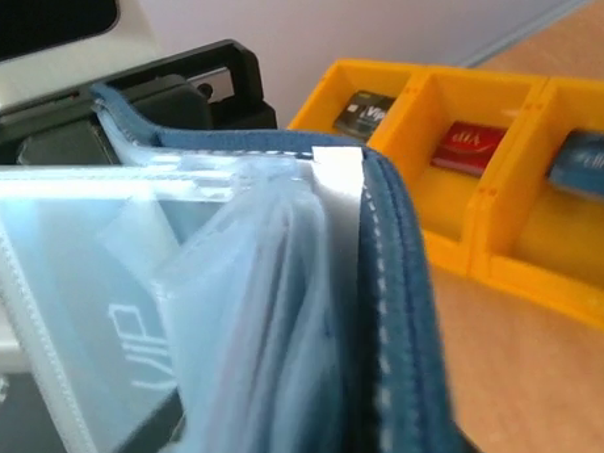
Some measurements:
point <466, 374> vs point <200, 188> farther: point <466, 374>
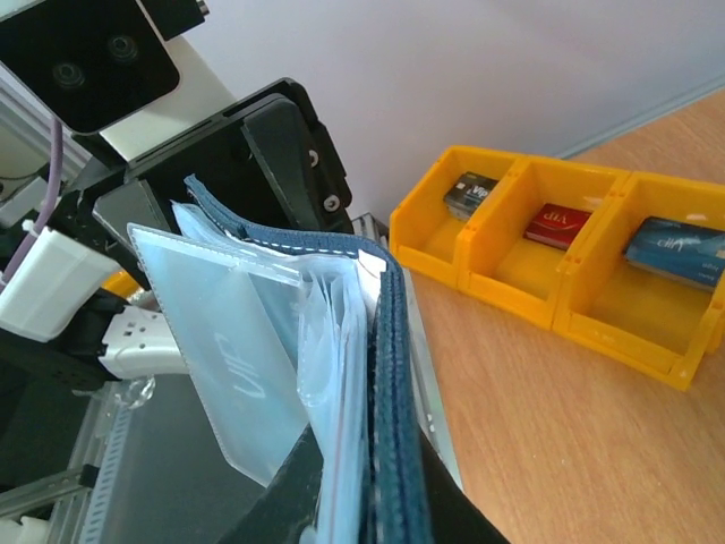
point <616, 179> vs point <532, 263> farther: point <532, 263>
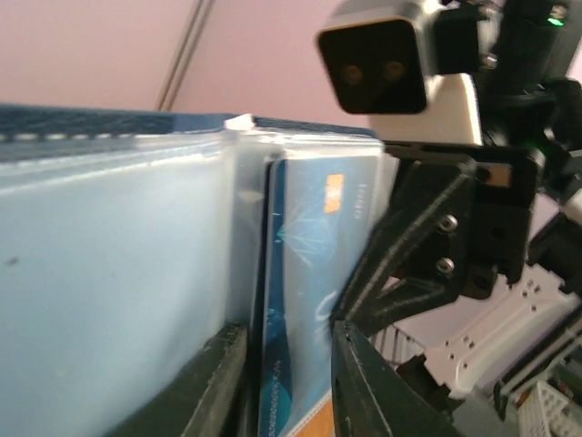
point <557, 178> vs point <515, 337> farther: point <515, 337>
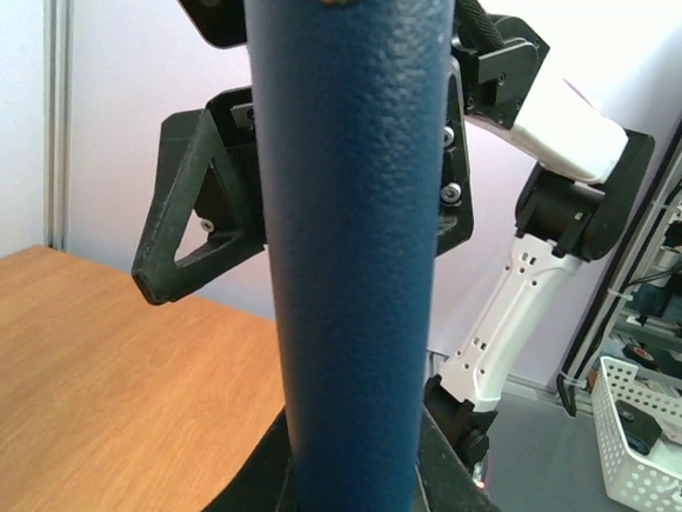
point <135, 207> vs point <537, 106> farther: point <135, 207>
